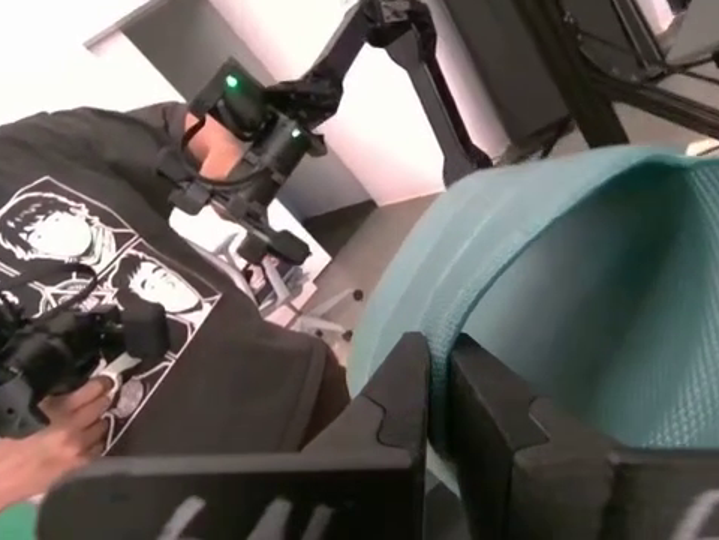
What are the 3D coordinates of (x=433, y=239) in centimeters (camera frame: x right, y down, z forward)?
(1.8, -0.8, 11.8)

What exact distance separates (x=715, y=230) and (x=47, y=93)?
2971 mm

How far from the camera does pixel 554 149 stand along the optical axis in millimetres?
2948

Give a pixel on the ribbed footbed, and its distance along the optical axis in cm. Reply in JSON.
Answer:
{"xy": [715, 285], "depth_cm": 12.5}

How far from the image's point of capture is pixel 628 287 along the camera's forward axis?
14.2 cm

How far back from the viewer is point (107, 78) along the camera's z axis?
103.08 inches

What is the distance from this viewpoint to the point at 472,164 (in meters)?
0.746

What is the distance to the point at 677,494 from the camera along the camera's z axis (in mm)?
33

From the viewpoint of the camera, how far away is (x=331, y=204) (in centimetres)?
435.0

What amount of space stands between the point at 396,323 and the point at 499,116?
3.321 m

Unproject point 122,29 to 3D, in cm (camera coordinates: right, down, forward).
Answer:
(-129.9, -132.1, 273.9)

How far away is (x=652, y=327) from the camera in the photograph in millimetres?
138

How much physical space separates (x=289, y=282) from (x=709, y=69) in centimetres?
228.4

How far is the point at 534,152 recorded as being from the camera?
10.240 ft

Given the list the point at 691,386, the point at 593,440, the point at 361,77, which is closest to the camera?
the point at 593,440

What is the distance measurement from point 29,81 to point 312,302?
2.049 m

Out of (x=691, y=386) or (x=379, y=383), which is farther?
(x=691, y=386)

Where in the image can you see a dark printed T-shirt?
[132, 285]
